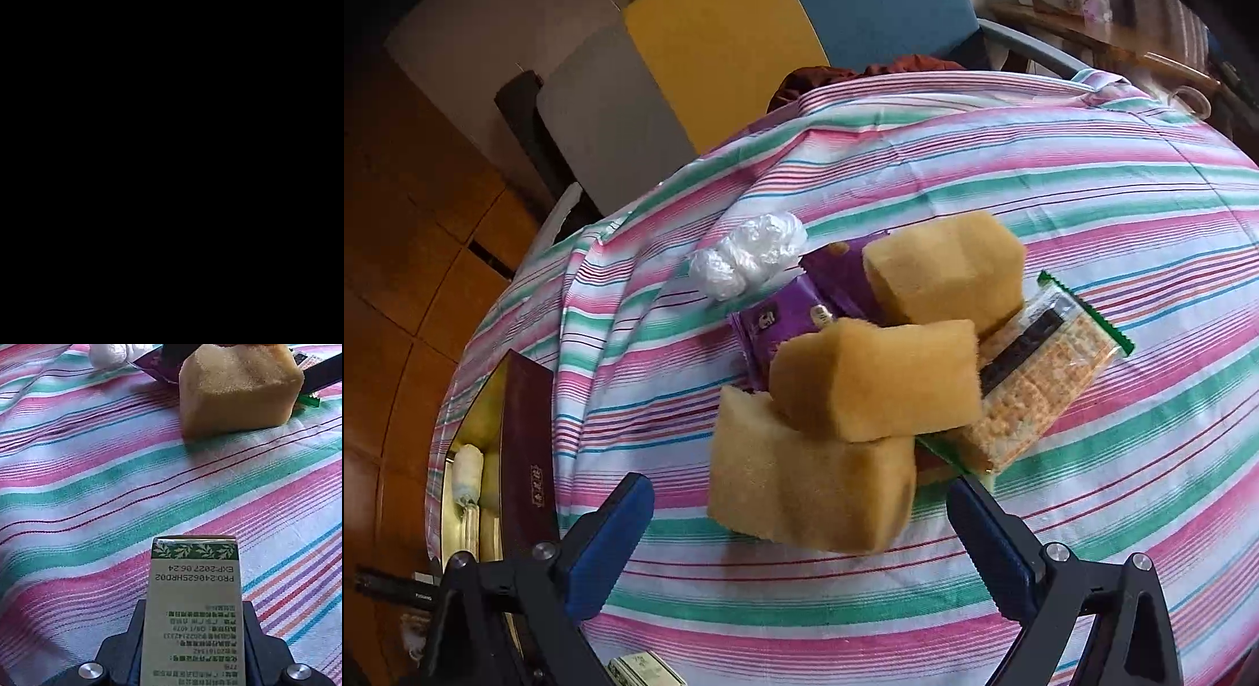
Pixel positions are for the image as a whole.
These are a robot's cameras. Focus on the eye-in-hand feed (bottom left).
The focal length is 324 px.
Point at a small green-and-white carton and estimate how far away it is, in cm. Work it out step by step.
Position in the image: (192, 630)
Edges: (141, 642), (244, 645)
Apparent size = √((244 - 141)² + (645 - 642)²) = 103 px
Physical size ≈ 2.9 cm
Depth = focal length × physical size / apparent size = 324 × 2.9 / 103 = 9.1 cm
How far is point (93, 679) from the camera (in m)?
0.070
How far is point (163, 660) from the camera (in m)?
0.082
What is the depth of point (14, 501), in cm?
15.2
